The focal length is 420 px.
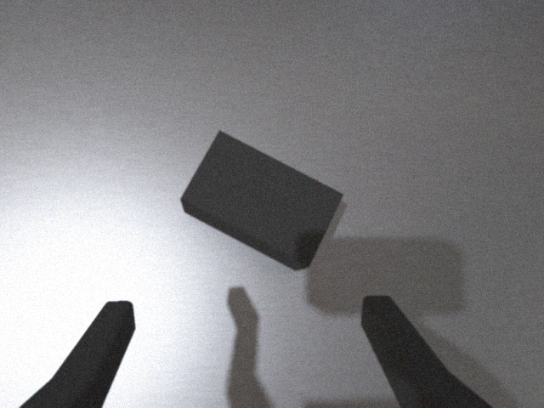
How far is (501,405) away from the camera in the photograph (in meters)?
0.23

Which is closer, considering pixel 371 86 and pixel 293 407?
pixel 293 407

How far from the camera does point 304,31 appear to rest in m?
0.26

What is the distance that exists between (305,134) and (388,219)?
66 mm

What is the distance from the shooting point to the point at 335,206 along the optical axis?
20.0cm

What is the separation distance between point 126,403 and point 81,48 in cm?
19.3

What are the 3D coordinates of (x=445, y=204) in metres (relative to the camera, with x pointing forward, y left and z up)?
(0.245, -0.097, 0.000)

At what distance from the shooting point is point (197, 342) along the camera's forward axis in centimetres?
21.0

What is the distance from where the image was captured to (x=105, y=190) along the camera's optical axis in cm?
21.9

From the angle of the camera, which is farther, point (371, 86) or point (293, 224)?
point (371, 86)

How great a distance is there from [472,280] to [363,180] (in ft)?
0.26

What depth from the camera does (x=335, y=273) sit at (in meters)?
0.23

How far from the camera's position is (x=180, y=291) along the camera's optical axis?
21.4cm

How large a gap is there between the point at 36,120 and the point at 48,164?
27mm

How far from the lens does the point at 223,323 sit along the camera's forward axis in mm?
213

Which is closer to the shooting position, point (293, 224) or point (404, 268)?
point (293, 224)

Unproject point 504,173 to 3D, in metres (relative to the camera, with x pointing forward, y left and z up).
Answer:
(0.254, -0.134, 0.017)

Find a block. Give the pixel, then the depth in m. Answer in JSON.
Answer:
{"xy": [260, 201], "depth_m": 0.195}
